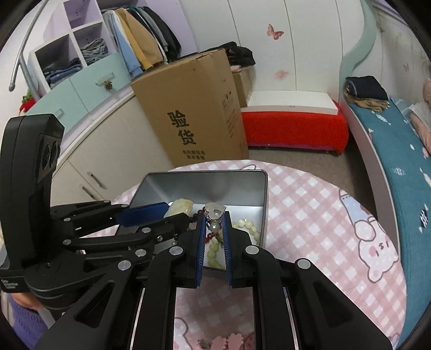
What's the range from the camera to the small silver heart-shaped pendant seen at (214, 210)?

128 mm

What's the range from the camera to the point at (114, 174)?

747 mm

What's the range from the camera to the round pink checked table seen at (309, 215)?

172 mm

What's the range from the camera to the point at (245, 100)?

1024 mm

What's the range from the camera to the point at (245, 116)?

1065 mm

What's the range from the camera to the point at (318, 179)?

198 mm

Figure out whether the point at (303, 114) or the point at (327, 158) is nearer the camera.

The point at (303, 114)

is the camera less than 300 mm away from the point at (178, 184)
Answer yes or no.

Yes

